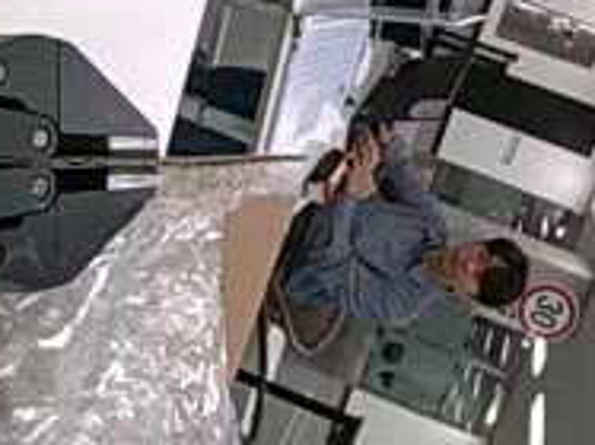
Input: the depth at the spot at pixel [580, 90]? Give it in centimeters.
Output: around 783.8 cm
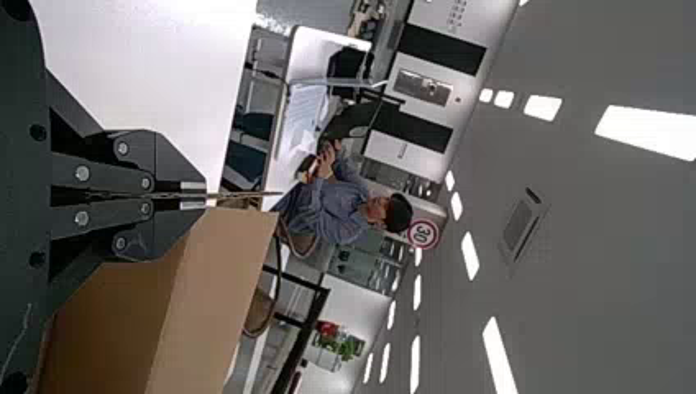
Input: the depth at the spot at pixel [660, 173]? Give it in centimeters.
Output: around 231.9 cm
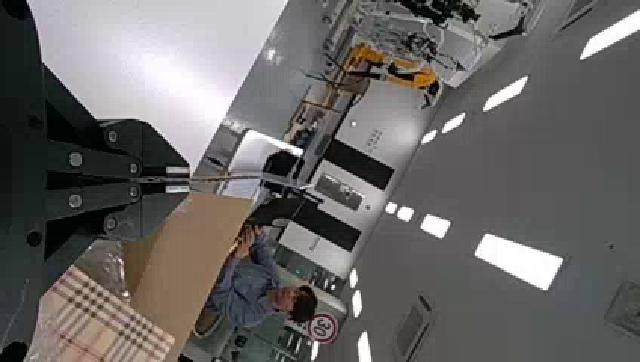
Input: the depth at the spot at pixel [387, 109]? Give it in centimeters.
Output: around 820.7 cm
